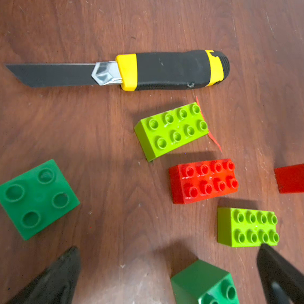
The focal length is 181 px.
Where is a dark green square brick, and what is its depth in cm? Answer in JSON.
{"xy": [204, 283], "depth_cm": 12.7}
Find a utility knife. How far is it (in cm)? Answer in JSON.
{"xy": [168, 69], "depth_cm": 17.3}
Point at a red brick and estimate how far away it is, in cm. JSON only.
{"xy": [204, 181], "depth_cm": 15.9}
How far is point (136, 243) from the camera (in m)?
0.140
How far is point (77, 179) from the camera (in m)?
0.131
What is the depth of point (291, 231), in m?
0.229
